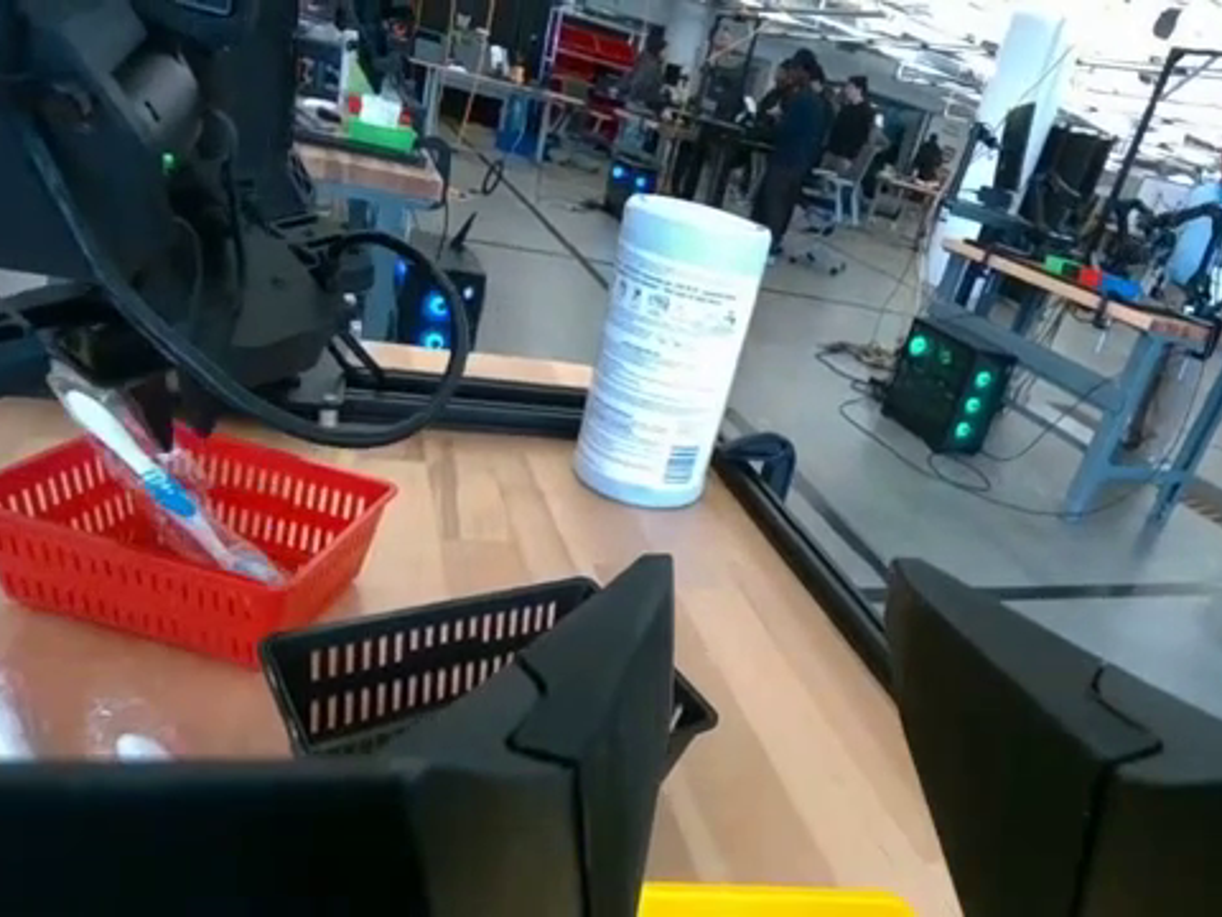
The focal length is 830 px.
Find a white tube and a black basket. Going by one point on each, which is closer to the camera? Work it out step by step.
White tube: pixel (691, 263), depth ≈ 55.6 cm
Black basket: pixel (372, 671), depth ≈ 35.4 cm
Depths: 35.4 < 55.6
Closer to the camera: black basket
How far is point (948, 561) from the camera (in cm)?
259.7
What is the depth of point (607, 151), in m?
4.860
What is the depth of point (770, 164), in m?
4.742
